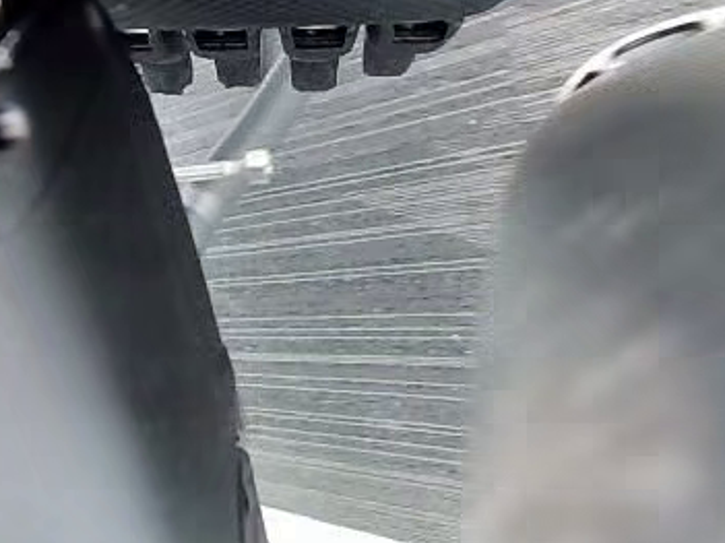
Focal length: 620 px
How far from the camera would you say the grey floor at column 428, row 316 is?
Answer:
Somewhere near 781 mm.
Point column 643, row 535 from the grey floor at column 428, row 316, distance?
Answer:
About 650 mm apart.
From the camera's viewpoint, is point column 149, row 360 closer in than point column 633, row 397? Yes or no?
Answer:
Yes
Identify the one closer to the camera: point column 391, row 480 or point column 624, row 461.
Answer:
Point column 624, row 461, I think.
Work out how far point column 643, row 535 is from the camera's viewpoint.
Answer:
Depth: 132 mm.
how far away is point column 219, row 385 from point column 391, row 480
Answer:
~847 mm
depth from camera for point column 9, row 492
Answer:
I'd say 57 mm.
